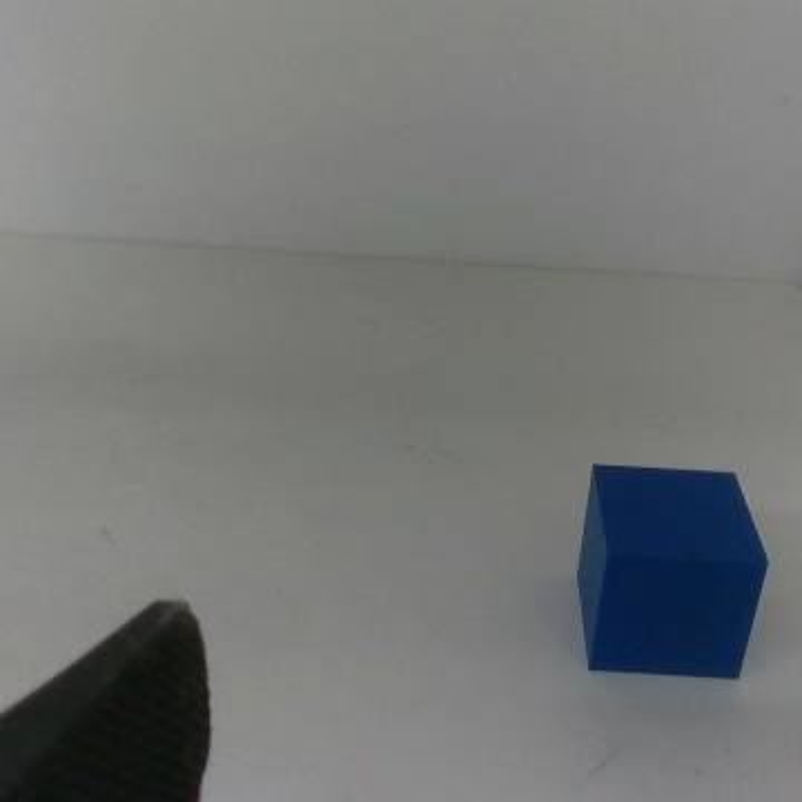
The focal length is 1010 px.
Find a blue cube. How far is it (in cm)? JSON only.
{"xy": [664, 566], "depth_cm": 31.6}
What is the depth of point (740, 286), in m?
0.66
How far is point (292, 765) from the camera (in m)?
0.30
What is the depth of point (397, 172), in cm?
62.9
